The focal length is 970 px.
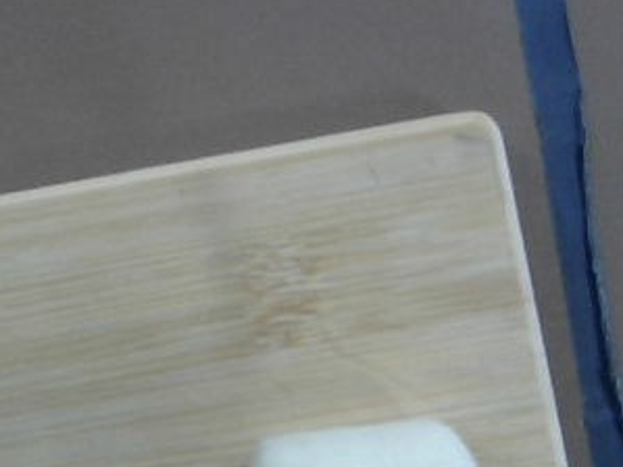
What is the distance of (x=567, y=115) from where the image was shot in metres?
0.190

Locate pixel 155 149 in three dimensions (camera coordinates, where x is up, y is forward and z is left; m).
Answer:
(0.016, 0.182, 0.030)

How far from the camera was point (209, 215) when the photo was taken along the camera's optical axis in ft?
0.571

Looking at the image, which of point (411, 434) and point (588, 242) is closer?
point (411, 434)

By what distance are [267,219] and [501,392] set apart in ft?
0.171

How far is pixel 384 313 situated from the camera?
0.177 m

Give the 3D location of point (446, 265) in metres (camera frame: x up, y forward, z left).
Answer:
(-0.006, 0.179, -0.024)

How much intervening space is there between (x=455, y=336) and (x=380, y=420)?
2.0cm

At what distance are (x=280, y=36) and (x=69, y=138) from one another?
45 mm

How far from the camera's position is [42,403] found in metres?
0.173

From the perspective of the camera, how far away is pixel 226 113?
0.600ft

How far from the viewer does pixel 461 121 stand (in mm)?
179

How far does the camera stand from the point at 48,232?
0.563 ft

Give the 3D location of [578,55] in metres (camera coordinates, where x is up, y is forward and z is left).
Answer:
(0.034, 0.190, -0.051)

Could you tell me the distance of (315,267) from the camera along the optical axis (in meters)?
0.176

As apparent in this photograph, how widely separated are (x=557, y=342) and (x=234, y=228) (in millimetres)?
66

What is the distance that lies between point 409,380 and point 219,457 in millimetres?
37

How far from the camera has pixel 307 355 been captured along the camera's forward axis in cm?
17.6

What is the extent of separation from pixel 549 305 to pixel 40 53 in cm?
10.8
